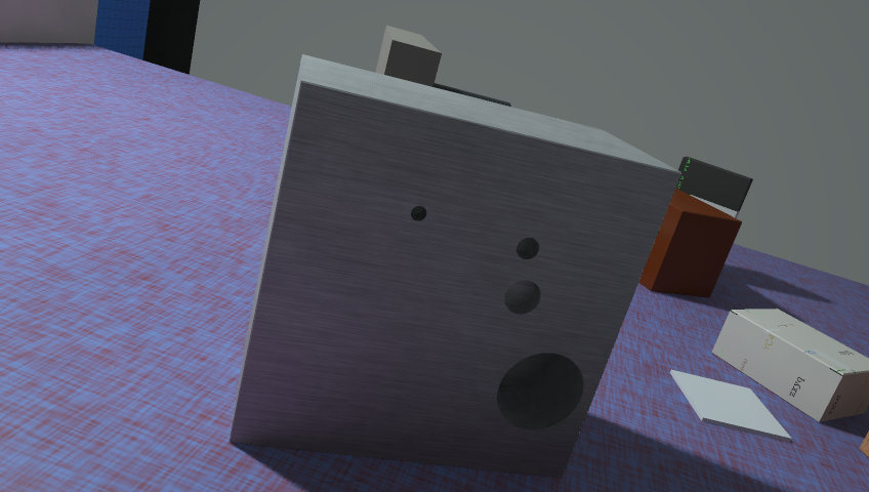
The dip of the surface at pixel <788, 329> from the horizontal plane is 0 deg.
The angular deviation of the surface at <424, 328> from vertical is 0 deg.
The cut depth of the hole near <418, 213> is 8 mm.
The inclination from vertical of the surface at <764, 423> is 90 deg.
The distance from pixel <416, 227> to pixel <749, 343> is 321 mm.
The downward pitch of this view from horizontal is 18 deg.
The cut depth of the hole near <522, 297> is 8 mm.
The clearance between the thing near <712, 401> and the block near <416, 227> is 111 mm.
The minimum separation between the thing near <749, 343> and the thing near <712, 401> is 21 mm.
